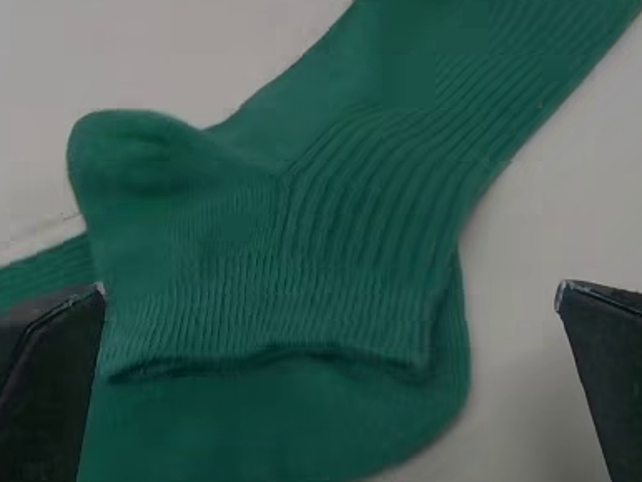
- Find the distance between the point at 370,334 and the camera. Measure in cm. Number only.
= 14
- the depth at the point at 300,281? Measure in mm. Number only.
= 147
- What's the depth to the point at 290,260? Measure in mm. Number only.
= 150
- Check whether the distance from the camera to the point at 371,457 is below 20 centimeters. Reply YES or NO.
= YES
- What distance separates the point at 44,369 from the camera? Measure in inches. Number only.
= 3
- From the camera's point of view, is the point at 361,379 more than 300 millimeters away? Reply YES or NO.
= NO
